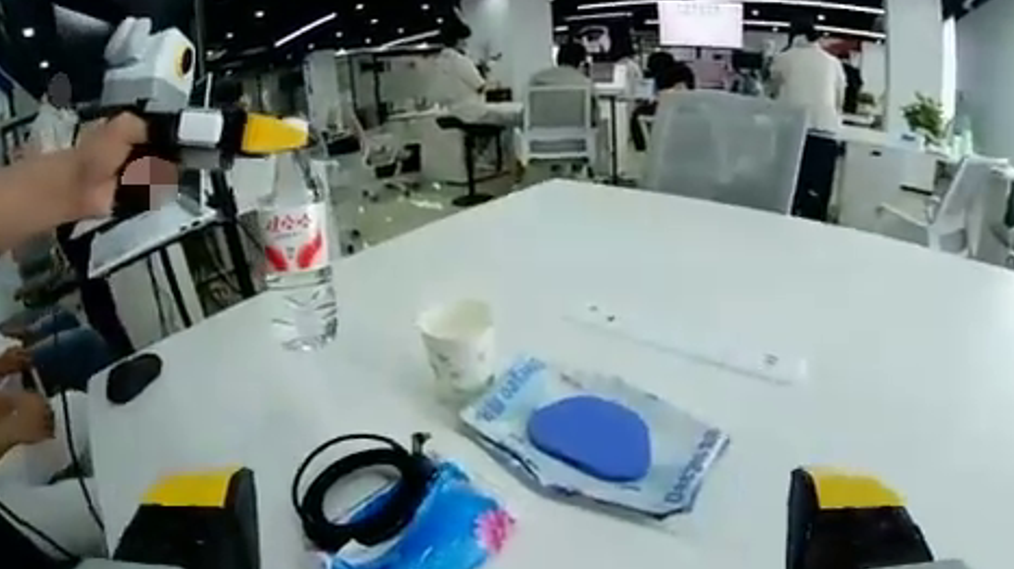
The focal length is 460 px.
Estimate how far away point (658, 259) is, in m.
0.721
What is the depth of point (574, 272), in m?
0.699
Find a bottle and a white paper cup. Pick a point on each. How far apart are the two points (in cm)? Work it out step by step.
Bottle: pixel (296, 229), depth ≈ 30.6 cm
White paper cup: pixel (452, 350), depth ≈ 40.3 cm
Difference in the image plane ≈ 14.4 cm
Depth difference = 40.3 - 30.6 = 9.7 cm
Straight-line distance = √(difference in the image plane² + depth difference²) = √(14.4² + 9.7²) = 17.4 cm
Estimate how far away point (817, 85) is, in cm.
212.5
